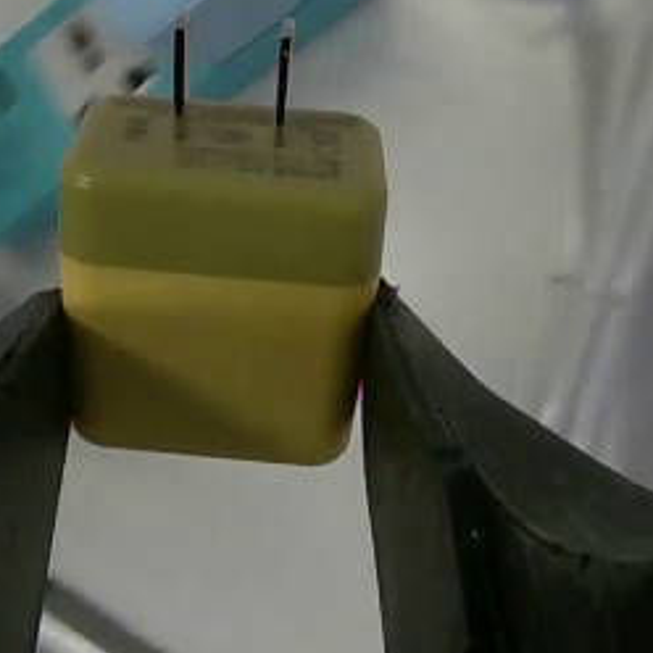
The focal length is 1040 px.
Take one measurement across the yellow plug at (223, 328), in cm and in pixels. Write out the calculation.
Actual size ≈ 4.8 cm
Edges: (223, 104), (223, 456)
Apparent size = 456 - 104 = 352 px
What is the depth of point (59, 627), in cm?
35.9
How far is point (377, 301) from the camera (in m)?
0.135
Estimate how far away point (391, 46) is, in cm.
30.6
